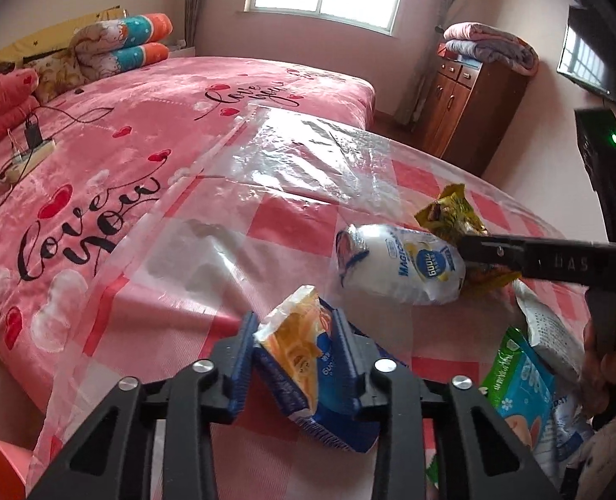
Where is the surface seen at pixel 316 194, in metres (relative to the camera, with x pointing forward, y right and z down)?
(0.204, 0.007, -0.045)

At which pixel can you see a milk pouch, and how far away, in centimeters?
(399,268), 14.4 centimeters

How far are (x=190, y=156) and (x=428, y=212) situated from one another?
38.8 centimetres

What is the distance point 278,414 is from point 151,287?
0.317 feet

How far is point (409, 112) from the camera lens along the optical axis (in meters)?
2.008

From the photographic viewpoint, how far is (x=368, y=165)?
25.1 cm

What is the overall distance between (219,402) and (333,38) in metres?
2.588

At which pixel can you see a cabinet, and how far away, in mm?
(470, 99), 1004 mm

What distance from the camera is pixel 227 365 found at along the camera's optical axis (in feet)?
0.258

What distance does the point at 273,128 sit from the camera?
0.880ft

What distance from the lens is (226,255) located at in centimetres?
15.1

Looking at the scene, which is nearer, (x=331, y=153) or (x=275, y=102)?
(x=331, y=153)

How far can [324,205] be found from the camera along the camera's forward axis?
0.197 m

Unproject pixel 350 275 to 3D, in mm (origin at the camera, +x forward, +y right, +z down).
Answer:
(147, 24, 14)

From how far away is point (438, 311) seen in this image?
0.154 metres

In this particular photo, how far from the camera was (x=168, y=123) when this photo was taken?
1.580ft

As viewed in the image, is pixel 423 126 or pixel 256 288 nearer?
pixel 256 288

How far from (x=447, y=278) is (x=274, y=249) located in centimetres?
11.3

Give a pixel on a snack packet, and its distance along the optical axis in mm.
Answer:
(311, 373), 97 mm

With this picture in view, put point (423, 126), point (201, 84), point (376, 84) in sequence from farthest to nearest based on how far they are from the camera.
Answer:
point (376, 84) > point (423, 126) > point (201, 84)
